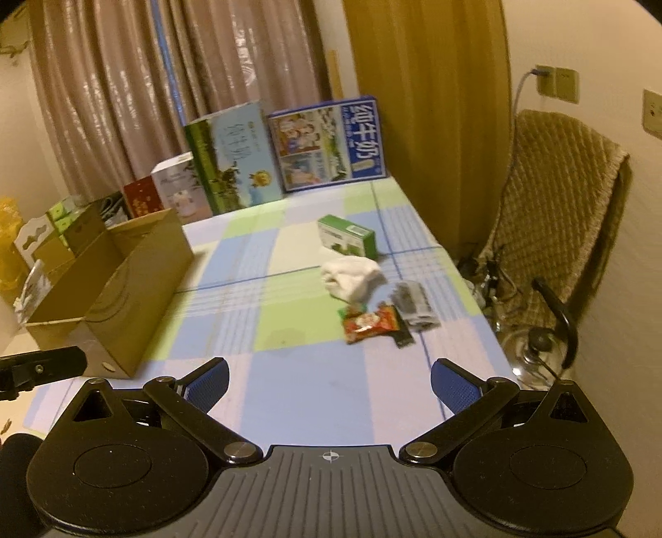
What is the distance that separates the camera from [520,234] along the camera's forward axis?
0.814 m

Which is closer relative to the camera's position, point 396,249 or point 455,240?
point 396,249

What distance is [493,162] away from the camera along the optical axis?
0.898 meters

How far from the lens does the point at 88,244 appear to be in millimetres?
1170

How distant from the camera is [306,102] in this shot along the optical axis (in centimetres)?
146.0

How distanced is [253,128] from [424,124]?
49.9cm

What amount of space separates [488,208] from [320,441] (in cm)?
102.5

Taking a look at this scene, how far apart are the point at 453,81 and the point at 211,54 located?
4.151 ft

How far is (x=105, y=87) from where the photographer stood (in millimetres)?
1164

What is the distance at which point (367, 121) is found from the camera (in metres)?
0.705

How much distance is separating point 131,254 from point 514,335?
704mm

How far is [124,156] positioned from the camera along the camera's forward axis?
1.435m

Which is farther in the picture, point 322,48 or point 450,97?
point 322,48

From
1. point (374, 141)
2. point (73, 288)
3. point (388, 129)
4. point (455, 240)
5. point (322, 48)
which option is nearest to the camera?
point (73, 288)

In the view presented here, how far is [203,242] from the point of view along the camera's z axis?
0.706 m

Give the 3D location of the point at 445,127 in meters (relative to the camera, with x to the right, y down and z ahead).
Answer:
(0.353, -0.486, 0.815)

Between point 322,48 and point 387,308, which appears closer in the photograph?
point 387,308

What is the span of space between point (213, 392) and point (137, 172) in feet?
6.420

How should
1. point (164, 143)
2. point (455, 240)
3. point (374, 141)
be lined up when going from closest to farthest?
point (374, 141) → point (455, 240) → point (164, 143)

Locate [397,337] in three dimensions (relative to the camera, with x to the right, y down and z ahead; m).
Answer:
(0.084, 0.064, 0.377)

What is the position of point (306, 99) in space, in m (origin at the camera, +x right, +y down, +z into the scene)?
(-0.128, -1.001, 1.448)

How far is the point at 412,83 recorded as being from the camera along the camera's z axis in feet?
2.383

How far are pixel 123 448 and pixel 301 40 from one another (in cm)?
174.7
